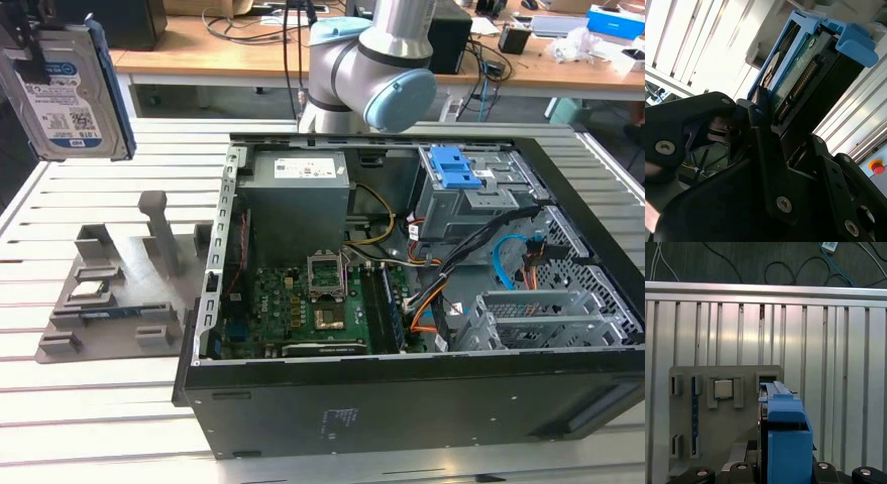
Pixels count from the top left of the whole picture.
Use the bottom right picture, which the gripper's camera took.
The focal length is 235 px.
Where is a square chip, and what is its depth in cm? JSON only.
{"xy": [724, 389], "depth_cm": 41.9}
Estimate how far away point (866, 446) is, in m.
0.437
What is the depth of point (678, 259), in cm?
129.1
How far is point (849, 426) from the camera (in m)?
0.437
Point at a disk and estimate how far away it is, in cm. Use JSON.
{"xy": [785, 447], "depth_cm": 11.0}
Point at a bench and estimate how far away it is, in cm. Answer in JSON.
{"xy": [870, 365], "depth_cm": 44.1}
